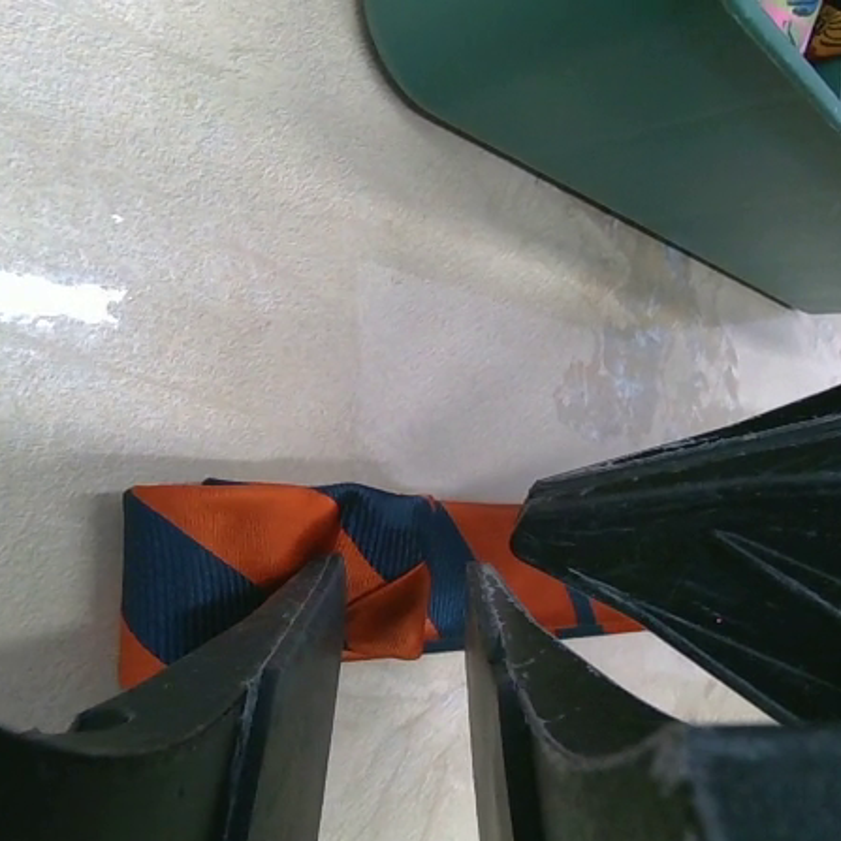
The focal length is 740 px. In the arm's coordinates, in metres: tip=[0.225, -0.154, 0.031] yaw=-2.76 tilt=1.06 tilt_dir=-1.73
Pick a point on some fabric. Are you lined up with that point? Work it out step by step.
Fabric: pixel (211, 546)
Going straight down, the gripper lands at: (357, 570)
Offset right in the image: about -0.035 m
Offset up in the image: about 0.007 m
Image right, in the arm's axes = (cos(yaw), sin(yaw)) = (cos(-2.76), sin(-2.76)) = (-0.928, -0.372)
Image up, in the arm's axes = (-sin(yaw), cos(yaw)) = (0.372, -0.928)
Move = offset right * image right + offset up * image up = -0.035 * (-0.928, -0.372) + 0.007 * (0.372, -0.928) = (0.035, 0.007) m
Goal = tip + move = (0.225, -0.154) + (0.035, 0.007) = (0.260, -0.147) m
Distance to move = sqrt(0.035^2 + 0.007^2) = 0.036 m
Lined up (within 0.02 m)? 0.036 >= 0.02, so no
